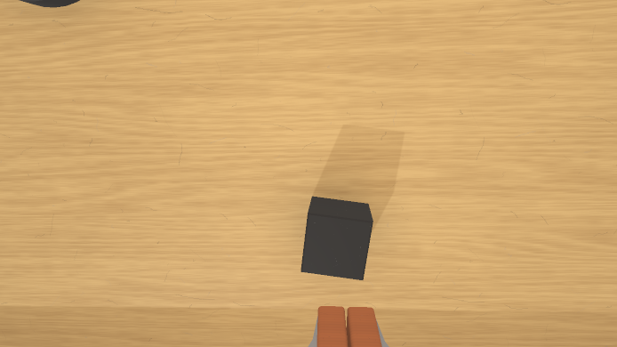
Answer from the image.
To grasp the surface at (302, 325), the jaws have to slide left.
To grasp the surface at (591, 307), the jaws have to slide right.
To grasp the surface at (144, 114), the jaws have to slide left.
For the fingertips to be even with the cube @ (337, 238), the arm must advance 7.7 centimeters.
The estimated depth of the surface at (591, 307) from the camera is 27.1 centimeters.
